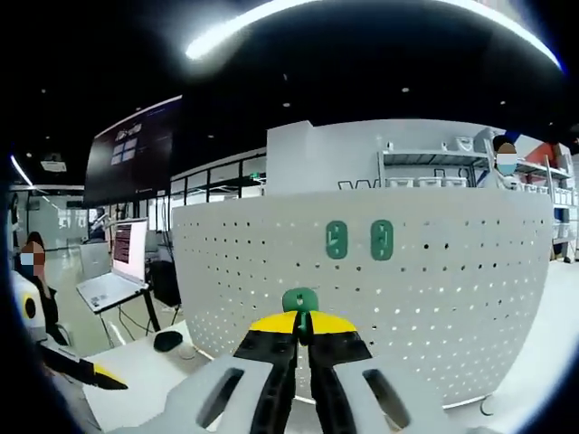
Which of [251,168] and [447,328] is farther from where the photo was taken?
[251,168]

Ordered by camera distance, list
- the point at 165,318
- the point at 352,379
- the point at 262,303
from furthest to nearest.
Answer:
the point at 165,318 > the point at 262,303 > the point at 352,379

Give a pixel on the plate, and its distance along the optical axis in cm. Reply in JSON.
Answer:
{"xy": [425, 307], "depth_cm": 17.3}

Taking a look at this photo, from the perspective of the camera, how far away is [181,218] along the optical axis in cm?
35.1

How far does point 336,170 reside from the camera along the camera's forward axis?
2639 millimetres

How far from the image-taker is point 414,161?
2.06 metres

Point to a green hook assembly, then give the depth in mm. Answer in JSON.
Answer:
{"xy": [298, 299], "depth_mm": 123}

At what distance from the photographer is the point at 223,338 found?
1.030 feet

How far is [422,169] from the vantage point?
7.094 feet

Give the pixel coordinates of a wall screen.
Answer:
[131, 163]

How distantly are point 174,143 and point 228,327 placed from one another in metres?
0.54

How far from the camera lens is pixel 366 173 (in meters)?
2.48

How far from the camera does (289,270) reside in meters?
0.24

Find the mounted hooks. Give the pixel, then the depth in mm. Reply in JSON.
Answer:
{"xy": [382, 240], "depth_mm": 196}

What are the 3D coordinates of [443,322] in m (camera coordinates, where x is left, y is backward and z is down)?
(-0.175, -0.161, 0.123)

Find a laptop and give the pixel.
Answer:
(113, 285)

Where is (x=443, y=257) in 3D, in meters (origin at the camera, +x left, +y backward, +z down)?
(-0.158, -0.166, 0.039)

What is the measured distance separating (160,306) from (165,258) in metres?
0.72

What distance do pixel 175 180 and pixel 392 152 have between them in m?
5.71

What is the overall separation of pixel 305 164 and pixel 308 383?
2.75m

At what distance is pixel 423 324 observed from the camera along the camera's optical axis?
0.567 ft
